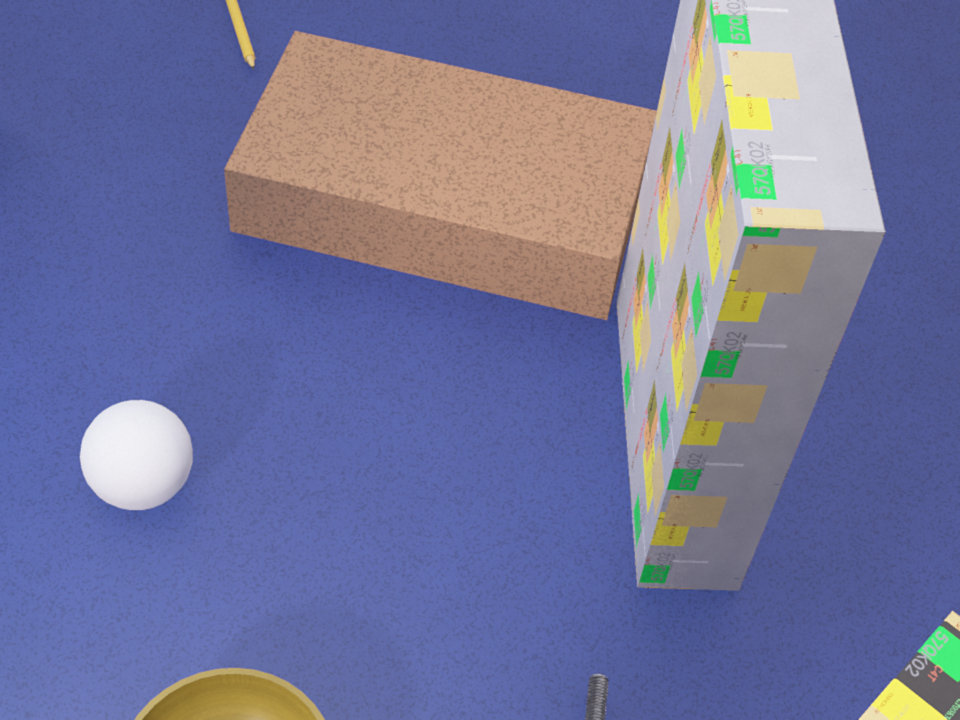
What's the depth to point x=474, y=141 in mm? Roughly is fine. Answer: 899 millimeters.
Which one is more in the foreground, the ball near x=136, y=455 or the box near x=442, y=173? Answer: The ball.
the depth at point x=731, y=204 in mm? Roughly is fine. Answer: 590 millimeters.
